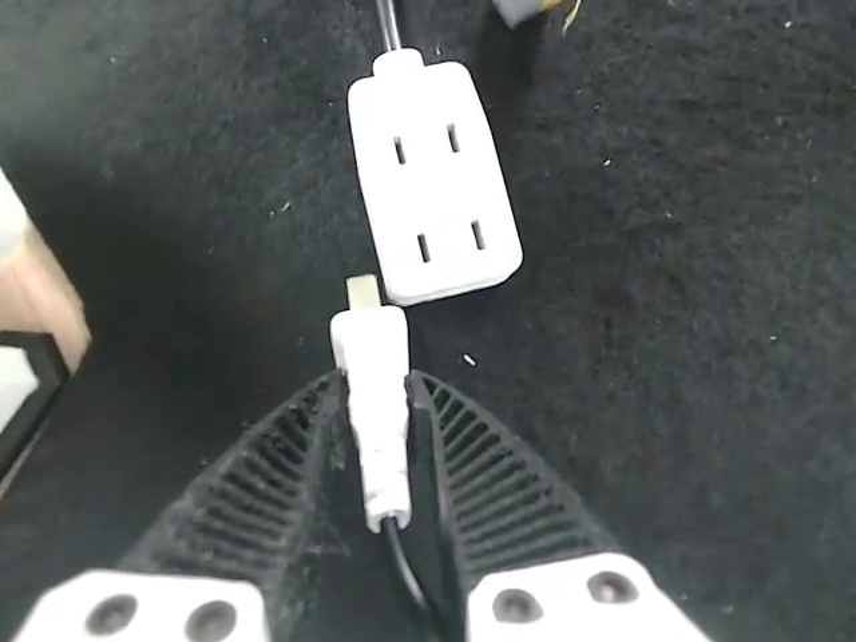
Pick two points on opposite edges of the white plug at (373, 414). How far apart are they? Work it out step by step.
Physical size: about 5.3 cm
Edges: (365, 277), (381, 525)
Apparent size = sqrt((381 - 365)^2 + (525 - 277)^2) = 249 px
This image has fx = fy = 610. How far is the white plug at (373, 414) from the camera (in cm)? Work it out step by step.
Depth = focal length * physical size / apparent size = 610 * 5.3 / 249 = 13.0 cm
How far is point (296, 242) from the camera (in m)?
0.149
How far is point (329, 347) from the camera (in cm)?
14.7
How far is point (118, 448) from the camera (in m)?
0.143
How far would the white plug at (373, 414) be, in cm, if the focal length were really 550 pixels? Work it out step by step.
Depth = focal length * physical size / apparent size = 550 * 5.3 / 249 = 11.7 cm
